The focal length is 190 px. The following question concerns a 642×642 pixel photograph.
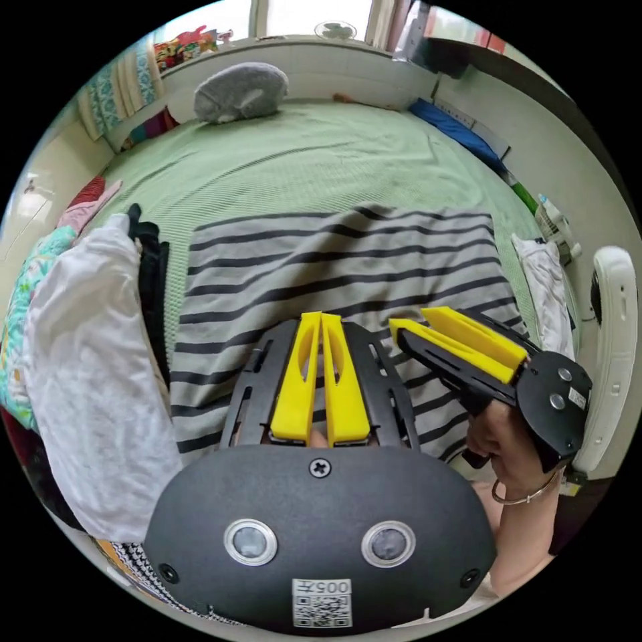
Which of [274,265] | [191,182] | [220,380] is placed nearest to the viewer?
[220,380]

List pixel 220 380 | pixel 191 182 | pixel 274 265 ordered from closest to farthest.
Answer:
pixel 220 380, pixel 274 265, pixel 191 182

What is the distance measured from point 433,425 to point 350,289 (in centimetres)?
23.6

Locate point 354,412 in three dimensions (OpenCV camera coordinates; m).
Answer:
(0.012, 0.035, 0.069)

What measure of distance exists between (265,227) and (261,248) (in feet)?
0.129

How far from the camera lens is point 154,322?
214 mm

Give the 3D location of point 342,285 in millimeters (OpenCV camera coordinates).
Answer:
(25, -54, 250)

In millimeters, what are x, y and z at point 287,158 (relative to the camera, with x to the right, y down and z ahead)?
(-94, -435, 369)

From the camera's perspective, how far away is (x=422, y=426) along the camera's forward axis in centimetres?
22.7

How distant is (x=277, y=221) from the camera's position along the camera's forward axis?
264 millimetres

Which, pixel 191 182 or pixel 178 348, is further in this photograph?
pixel 191 182

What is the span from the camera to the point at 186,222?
28.3cm

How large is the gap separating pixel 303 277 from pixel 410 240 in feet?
0.658

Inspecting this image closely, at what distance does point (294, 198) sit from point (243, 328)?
27.4 cm

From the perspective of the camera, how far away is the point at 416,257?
276mm

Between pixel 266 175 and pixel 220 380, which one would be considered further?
pixel 266 175

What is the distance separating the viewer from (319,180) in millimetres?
339

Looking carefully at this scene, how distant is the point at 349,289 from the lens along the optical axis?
9.92 inches

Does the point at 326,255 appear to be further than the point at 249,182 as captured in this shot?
No

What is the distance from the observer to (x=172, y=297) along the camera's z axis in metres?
0.243

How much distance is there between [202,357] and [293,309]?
13.3 cm

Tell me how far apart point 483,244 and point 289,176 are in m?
0.434

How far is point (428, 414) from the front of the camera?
0.763 feet
